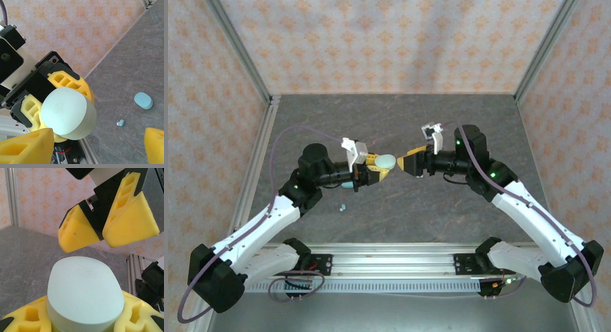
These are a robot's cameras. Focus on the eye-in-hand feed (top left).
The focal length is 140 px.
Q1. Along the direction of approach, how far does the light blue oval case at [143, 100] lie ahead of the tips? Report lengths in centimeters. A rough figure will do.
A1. 28 centimeters.

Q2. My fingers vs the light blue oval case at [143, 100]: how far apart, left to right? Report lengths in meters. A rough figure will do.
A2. Right: 0.13 meters.

